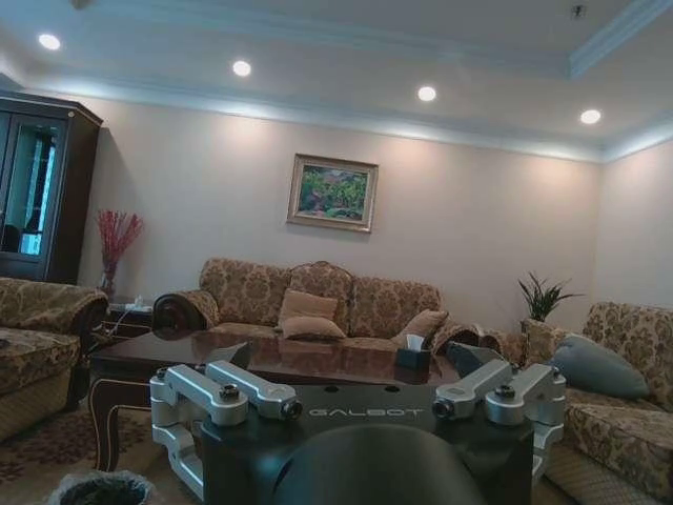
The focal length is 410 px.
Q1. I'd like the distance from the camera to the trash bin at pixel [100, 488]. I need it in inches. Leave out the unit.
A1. 45.7

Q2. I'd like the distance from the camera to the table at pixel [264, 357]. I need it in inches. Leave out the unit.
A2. 74.1

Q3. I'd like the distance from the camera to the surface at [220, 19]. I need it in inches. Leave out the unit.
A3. 112.6

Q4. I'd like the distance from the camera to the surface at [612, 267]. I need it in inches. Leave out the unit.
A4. 146.2

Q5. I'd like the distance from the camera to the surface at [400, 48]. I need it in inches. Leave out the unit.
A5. 115.2

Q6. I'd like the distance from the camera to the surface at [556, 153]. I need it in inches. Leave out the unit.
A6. 157.3

